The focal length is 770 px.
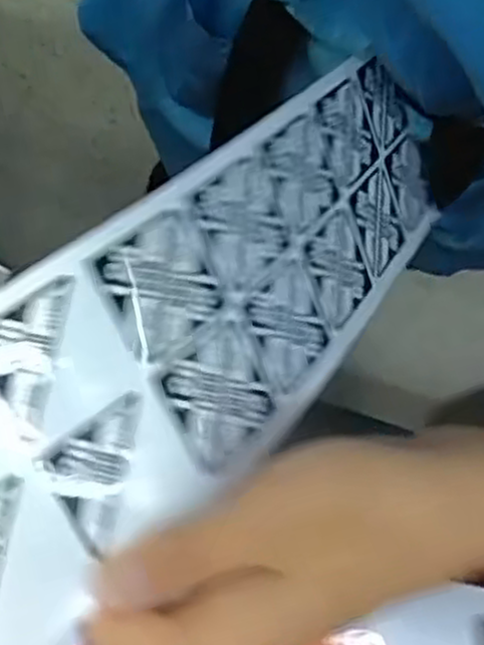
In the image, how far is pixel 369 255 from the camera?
29.8 centimetres

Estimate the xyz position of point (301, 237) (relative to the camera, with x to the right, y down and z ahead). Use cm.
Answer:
(1.9, -2.9, 26.1)

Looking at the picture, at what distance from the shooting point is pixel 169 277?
21.7cm

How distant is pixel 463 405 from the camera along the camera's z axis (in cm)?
26.0

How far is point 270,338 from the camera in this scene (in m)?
0.245

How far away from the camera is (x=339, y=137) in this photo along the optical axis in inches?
11.20

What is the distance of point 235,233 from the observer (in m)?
0.236

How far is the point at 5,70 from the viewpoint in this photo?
3.716 ft

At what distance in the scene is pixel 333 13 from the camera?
320mm

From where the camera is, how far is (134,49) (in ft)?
1.918

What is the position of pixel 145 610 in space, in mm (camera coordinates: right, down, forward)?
(-26, 73, 205)
